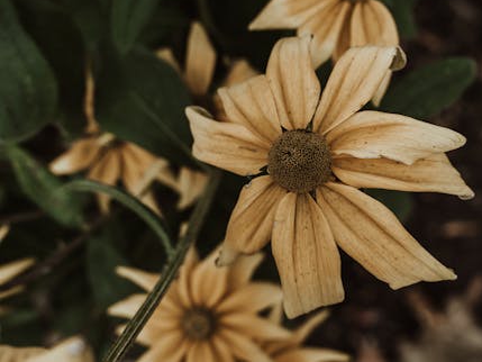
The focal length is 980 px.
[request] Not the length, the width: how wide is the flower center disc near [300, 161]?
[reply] Just about 1.7 centimeters.
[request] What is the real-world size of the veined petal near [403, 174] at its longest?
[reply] around 3.9 centimeters
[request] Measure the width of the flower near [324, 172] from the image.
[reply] I'd estimate 7.0 centimeters.
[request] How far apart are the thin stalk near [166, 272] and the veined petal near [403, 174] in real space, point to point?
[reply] Roughly 7.4 centimeters.
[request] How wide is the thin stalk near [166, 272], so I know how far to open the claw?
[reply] Best guess: 0.3 centimeters.
